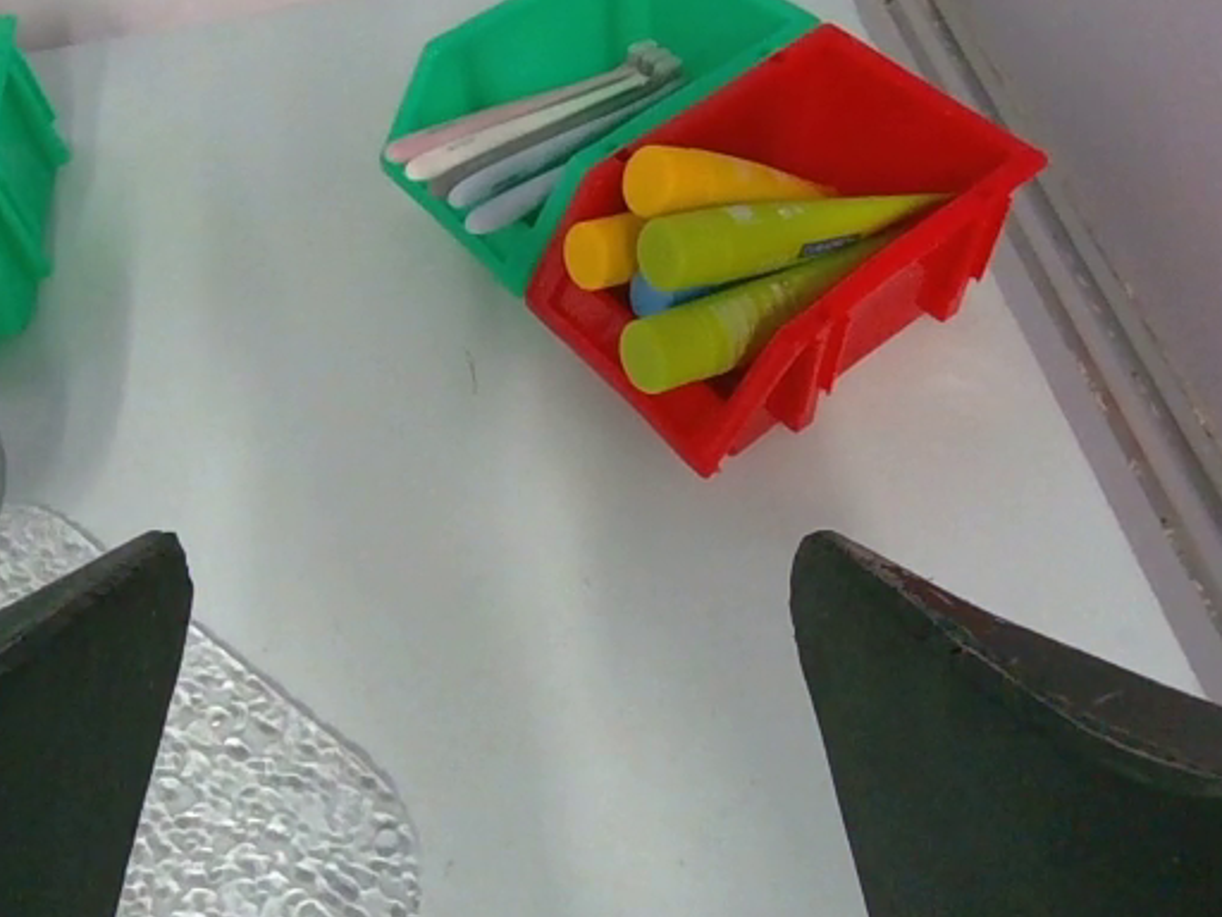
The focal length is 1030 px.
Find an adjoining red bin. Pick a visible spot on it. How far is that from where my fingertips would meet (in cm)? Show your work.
Where the fingertips would meet: at (484, 553), depth ≈ 14.9 cm
Adjoining red bin: at (826, 113), depth ≈ 46.1 cm
Ahead = object depth - fingertip depth = 46.1 - 14.9 = 31.2 cm
Right of the fingertips ≈ 15.4 cm
Down from the fingertips ≈ -16.2 cm
Distance = sqrt(ahead^2 + right^2 + down^2) = sqrt(31.2^2 + 15.4^2 + (-16.2)^2) = 38.4 cm
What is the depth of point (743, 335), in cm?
38.9
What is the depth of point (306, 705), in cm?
39.8
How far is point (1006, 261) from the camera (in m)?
0.493
